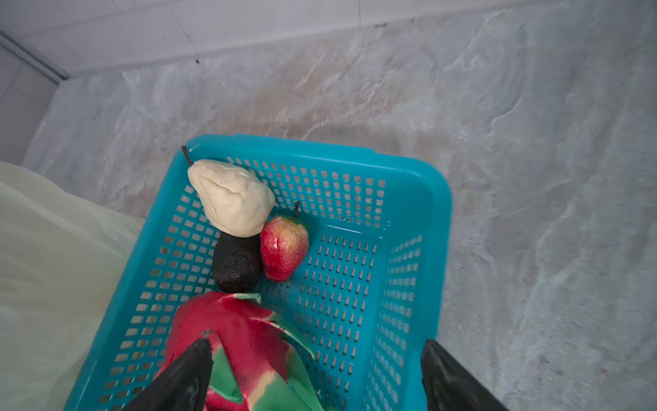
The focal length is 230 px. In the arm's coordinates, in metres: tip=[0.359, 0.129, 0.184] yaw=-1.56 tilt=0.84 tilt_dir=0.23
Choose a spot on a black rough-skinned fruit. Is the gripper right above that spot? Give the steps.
Black rough-skinned fruit: pixel (236, 263)
Going straight down, the gripper lands at: (358, 322)
Gap right in the image ≈ -0.119 m
Gap up in the image ≈ 0.053 m
Image right, in the arm's axes = (cos(yaw), sin(yaw)) = (cos(-1.56), sin(-1.56)) = (0.011, -1.000)
Image up, in the arm's axes = (-sin(yaw), cos(yaw)) = (1.000, 0.011)
Move = gap right × image right + gap up × image up = -0.119 × (0.011, -1.000) + 0.053 × (1.000, 0.011) = (0.052, 0.120) m
New position = tip + move = (0.359, 0.129) + (0.052, 0.120) = (0.411, 0.249) m
Distance to move = √(0.052² + 0.120²) = 0.131 m
Lined up (within 0.02 m)? 0.131 ≥ 0.02, so no
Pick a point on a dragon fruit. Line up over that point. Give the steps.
Dragon fruit: pixel (242, 330)
Going straight down, the gripper lands at: (358, 322)
Gap right in the image ≈ -0.089 m
Gap up in the image ≈ -0.004 m
Image right, in the arm's axes = (cos(yaw), sin(yaw)) = (cos(-1.56), sin(-1.56)) = (0.011, -1.000)
Image up, in the arm's axes = (-sin(yaw), cos(yaw)) = (1.000, 0.011)
Move = gap right × image right + gap up × image up = -0.089 × (0.011, -1.000) + (-0.004) × (1.000, 0.011) = (-0.005, 0.089) m
New position = tip + move = (0.359, 0.129) + (-0.005, 0.089) = (0.354, 0.218) m
Distance to move = √((-0.005)² + 0.089²) = 0.089 m
Lined up before moving (within 0.02 m)? 0.089 ≥ 0.02, so no
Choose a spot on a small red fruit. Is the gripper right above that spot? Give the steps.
Small red fruit: pixel (284, 248)
Going straight down, the gripper lands at: (358, 322)
Gap right in the image ≈ -0.068 m
Gap up in the image ≈ 0.067 m
Image right, in the arm's axes = (cos(yaw), sin(yaw)) = (cos(-1.56), sin(-1.56)) = (0.011, -1.000)
Image up, in the arm's axes = (-sin(yaw), cos(yaw)) = (1.000, 0.011)
Move = gap right × image right + gap up × image up = -0.068 × (0.011, -1.000) + 0.067 × (1.000, 0.011) = (0.066, 0.069) m
New position = tip + move = (0.359, 0.129) + (0.066, 0.069) = (0.425, 0.198) m
Distance to move = √(0.066² + 0.069²) = 0.095 m
Lined up (within 0.02 m)? 0.095 ≥ 0.02, so no
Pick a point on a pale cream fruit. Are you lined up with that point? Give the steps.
Pale cream fruit: pixel (231, 197)
Going straight down, the gripper lands at: (358, 322)
Gap right in the image ≈ -0.104 m
Gap up in the image ≈ 0.103 m
Image right, in the arm's axes = (cos(yaw), sin(yaw)) = (cos(-1.56), sin(-1.56)) = (0.011, -1.000)
Image up, in the arm's axes = (-sin(yaw), cos(yaw)) = (1.000, 0.011)
Move = gap right × image right + gap up × image up = -0.104 × (0.011, -1.000) + 0.103 × (1.000, 0.011) = (0.102, 0.105) m
New position = tip + move = (0.359, 0.129) + (0.102, 0.105) = (0.461, 0.234) m
Distance to move = √(0.102² + 0.105²) = 0.146 m
Lined up (within 0.02 m)? 0.146 ≥ 0.02, so no
